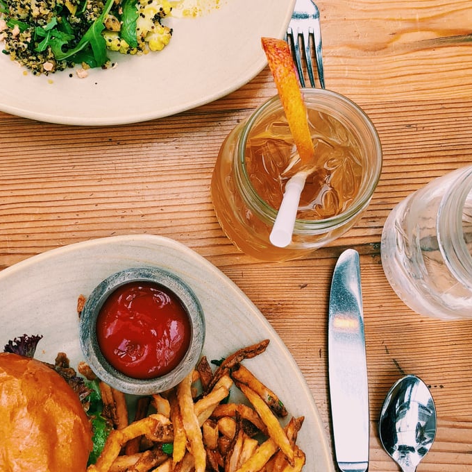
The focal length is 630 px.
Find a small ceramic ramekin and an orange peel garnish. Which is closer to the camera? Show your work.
Small ceramic ramekin: pixel (94, 342), depth ≈ 33.0 cm
Orange peel garnish: pixel (289, 94), depth ≈ 27.8 cm
Compare the depths: 27.8 < 33.0
Answer: orange peel garnish
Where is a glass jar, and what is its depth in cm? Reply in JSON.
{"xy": [259, 213], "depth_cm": 30.4}
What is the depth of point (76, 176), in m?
0.402
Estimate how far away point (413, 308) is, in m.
0.392
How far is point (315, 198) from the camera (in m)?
0.325
